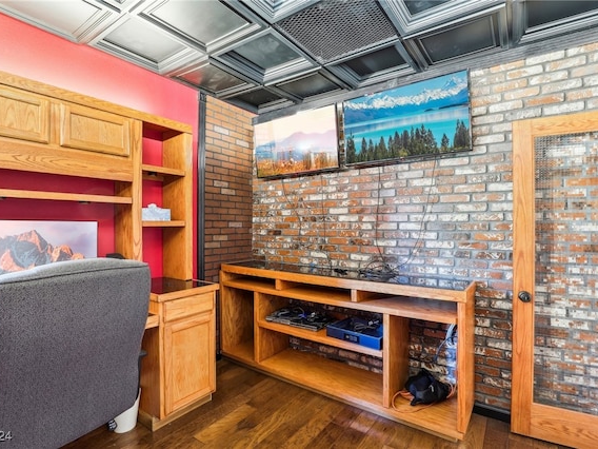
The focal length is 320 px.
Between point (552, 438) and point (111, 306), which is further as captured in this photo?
point (552, 438)

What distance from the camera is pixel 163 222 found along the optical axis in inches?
98.9

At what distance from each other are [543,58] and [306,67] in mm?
1669

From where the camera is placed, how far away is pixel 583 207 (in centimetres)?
210

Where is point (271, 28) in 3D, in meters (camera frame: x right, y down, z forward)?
(-0.19, -1.32, 2.16)

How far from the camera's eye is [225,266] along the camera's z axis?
317 cm

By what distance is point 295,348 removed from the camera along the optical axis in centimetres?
329

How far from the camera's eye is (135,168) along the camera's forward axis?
7.69 feet

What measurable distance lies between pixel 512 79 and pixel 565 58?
30cm

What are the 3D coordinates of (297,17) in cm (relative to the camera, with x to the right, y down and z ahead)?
(-1, -133, 205)

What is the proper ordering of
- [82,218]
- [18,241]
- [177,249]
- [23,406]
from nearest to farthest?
1. [23,406]
2. [18,241]
3. [82,218]
4. [177,249]

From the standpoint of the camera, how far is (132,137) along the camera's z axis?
2332 mm

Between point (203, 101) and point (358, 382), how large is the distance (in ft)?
9.71

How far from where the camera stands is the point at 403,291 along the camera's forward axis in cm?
221

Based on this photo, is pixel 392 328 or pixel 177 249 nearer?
pixel 392 328

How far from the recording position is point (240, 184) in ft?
11.8

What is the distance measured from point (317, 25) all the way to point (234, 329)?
2.78 m

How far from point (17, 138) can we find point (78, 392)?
4.88ft

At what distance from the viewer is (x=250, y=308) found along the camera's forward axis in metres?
3.44

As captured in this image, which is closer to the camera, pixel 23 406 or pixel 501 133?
pixel 23 406

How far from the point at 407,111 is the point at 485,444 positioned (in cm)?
240

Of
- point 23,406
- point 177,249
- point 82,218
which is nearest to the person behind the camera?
point 23,406

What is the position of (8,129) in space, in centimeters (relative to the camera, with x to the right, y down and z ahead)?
(-165, -54, 177)
